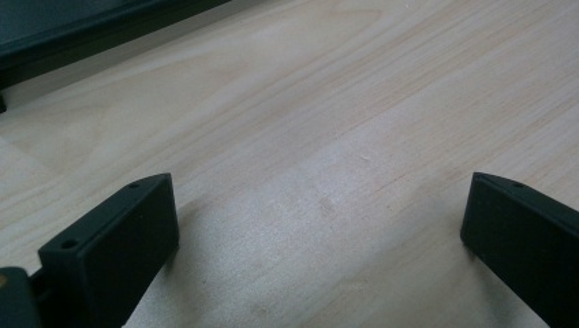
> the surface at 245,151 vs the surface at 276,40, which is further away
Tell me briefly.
That's the surface at 276,40.
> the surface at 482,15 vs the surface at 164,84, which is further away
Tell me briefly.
That's the surface at 482,15.
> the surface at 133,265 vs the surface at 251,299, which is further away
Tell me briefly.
That's the surface at 251,299.
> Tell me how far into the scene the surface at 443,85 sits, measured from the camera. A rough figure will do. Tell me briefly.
Estimated at 125 mm.
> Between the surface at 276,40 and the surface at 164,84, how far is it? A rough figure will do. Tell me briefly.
approx 55 mm
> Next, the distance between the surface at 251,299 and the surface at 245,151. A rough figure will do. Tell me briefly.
That's roughly 52 mm.
